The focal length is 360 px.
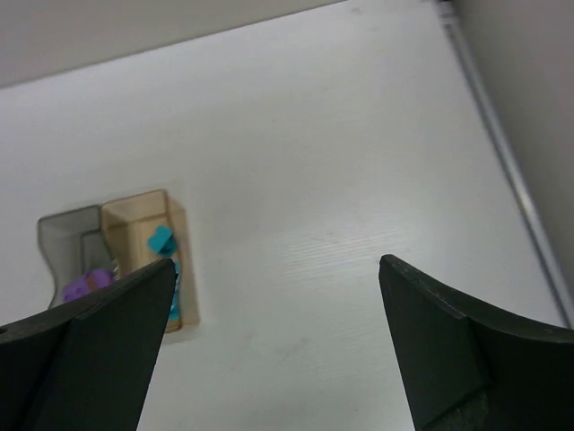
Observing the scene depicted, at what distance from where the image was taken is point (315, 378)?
0.401 metres

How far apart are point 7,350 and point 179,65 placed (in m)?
0.534

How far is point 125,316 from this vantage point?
0.341ft

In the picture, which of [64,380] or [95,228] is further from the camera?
[95,228]

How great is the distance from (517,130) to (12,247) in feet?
2.286

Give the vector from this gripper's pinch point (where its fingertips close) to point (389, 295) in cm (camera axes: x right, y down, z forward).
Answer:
(4.3, 1.0, -1.5)

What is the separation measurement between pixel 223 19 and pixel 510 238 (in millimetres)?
486

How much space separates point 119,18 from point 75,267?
339 millimetres

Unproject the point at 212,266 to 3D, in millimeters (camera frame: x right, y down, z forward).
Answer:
(-96, 60, 443)

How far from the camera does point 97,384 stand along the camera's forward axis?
0.293ft

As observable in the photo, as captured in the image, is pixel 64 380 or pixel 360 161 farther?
pixel 360 161

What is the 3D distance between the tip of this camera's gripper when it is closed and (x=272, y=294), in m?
0.289

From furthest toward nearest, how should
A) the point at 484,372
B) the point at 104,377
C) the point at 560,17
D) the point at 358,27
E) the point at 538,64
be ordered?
the point at 358,27, the point at 538,64, the point at 560,17, the point at 104,377, the point at 484,372

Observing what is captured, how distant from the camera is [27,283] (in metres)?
0.462

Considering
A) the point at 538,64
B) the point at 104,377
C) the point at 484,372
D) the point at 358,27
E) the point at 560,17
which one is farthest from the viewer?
the point at 358,27

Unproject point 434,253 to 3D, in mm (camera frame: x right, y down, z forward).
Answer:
(174, 42, 421)

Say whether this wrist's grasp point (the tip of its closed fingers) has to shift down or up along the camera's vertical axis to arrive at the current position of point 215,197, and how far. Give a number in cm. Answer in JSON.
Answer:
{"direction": "up", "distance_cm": 4.7}

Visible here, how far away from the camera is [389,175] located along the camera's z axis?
0.450 metres

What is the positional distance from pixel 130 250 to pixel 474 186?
440 millimetres

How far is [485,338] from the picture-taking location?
69mm

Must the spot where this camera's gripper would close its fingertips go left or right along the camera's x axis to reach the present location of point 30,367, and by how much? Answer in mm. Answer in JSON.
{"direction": "left", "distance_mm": 44}

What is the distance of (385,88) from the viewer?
1.575 ft

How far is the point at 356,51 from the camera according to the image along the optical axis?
1.635ft

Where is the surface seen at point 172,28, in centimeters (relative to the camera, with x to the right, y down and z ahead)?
(-16.9, -27.5, 51.0)

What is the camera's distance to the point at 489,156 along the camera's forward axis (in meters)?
0.443

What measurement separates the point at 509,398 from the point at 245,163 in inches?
17.09
